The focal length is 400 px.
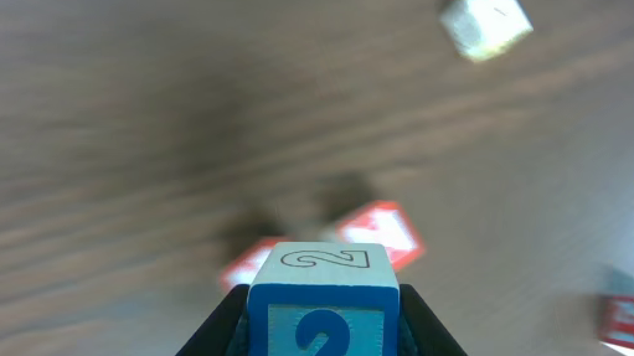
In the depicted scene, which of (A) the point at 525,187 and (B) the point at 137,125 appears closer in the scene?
(B) the point at 137,125

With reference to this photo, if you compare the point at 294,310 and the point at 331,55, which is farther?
the point at 331,55

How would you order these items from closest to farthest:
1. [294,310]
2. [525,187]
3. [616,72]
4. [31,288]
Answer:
[294,310], [31,288], [525,187], [616,72]

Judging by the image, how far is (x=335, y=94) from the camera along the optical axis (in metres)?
0.239

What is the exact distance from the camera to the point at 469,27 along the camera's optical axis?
245 millimetres

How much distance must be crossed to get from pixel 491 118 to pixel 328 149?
0.111 meters

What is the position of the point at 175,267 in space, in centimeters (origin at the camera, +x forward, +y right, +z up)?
(20.3, -7.1, -4.5)

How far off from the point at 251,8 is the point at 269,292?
0.680 ft

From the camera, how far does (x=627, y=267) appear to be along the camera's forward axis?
25.2 centimetres

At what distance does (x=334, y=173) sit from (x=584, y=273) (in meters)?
0.167

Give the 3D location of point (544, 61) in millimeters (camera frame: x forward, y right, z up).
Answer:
(274, 157, 81)

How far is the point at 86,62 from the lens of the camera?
21.6 cm

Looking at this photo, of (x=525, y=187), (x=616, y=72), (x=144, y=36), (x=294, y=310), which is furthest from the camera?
(x=616, y=72)

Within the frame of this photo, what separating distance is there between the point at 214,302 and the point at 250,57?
137 mm

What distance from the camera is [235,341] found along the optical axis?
7.4 centimetres

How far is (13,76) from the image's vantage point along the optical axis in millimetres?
207

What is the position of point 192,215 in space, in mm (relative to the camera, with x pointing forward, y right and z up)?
(210, -64, -19)

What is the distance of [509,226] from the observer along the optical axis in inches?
9.55

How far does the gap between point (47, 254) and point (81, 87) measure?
8.7cm

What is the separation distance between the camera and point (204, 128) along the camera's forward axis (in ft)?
0.723

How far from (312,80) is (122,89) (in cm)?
10.5

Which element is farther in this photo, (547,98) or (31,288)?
(547,98)

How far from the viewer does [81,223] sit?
0.199 meters
